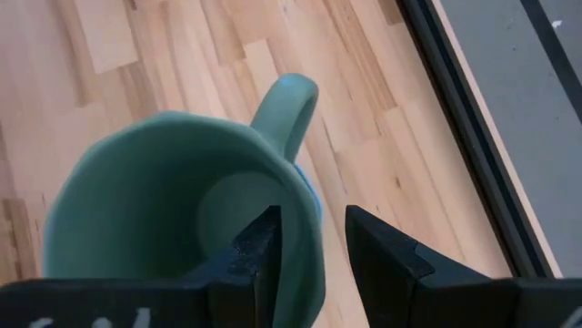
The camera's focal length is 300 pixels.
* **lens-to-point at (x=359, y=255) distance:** 9.1 cm
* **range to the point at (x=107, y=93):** 27.1 cm
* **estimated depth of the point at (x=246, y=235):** 7.9 cm
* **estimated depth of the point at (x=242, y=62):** 27.6 cm
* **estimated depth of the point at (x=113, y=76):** 27.3 cm
